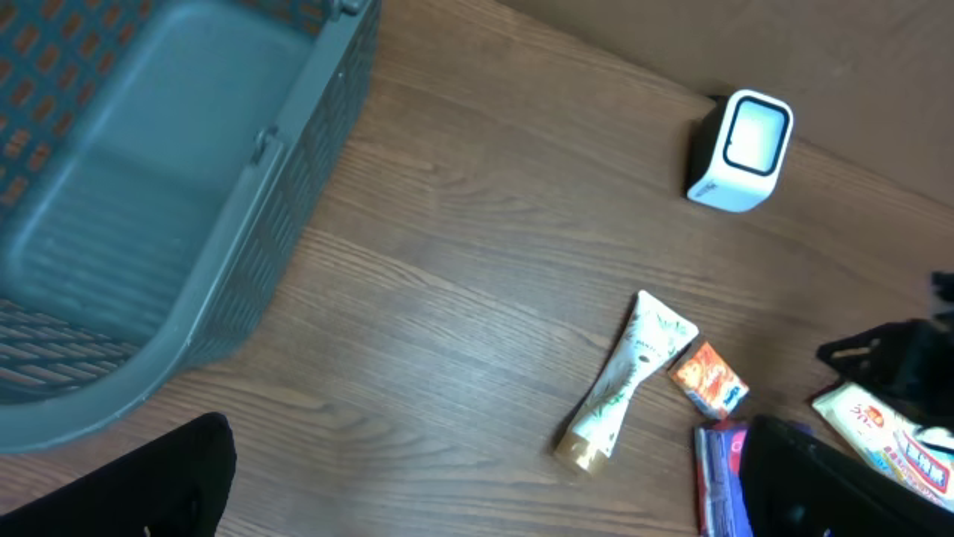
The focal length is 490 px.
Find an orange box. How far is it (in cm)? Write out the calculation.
Position in the image: (704, 375)
Edge pixels: (686, 356), (732, 407)
Size in pixels = sqrt((732 - 686)^2 + (407 - 356)^2) = 69 px
True size ≈ 7.5 cm
Distance from the camera = focal length * true size / size in pixels = 490 * 7.5 / 69 = 53.3 cm
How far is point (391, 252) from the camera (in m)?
0.526
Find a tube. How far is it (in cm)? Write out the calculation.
Position in the image: (661, 333)
Edge pixels: (566, 462), (670, 311)
Size in pixels = sqrt((670 - 566)^2 + (462 - 311)^2) = 183 px
True size ≈ 20.4 cm
Distance from the camera = focal length * true size / size in pixels = 490 * 20.4 / 183 = 54.6 cm
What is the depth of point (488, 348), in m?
0.524
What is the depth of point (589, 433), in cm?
48.8
